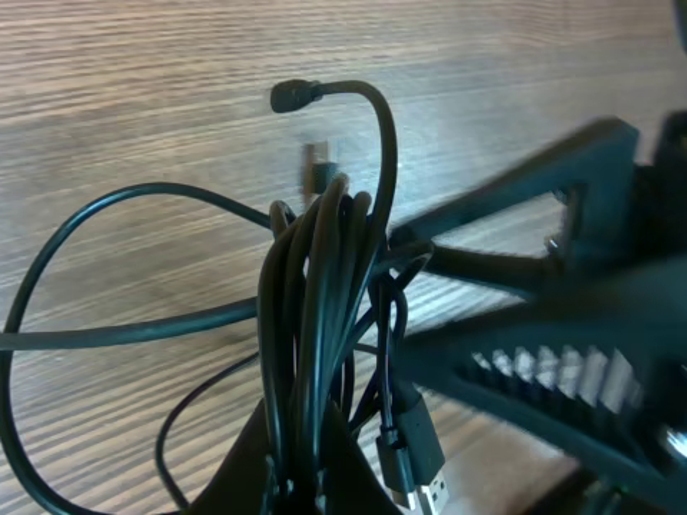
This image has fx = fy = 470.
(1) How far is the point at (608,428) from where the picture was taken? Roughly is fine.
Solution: Maybe 12 centimeters.
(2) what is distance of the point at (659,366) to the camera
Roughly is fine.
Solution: About 11 centimeters from the camera.
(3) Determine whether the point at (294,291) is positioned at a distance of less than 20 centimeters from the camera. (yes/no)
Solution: yes
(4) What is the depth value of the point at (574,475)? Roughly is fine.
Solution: Roughly 41 centimeters.
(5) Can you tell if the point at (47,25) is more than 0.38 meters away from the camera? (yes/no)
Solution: no
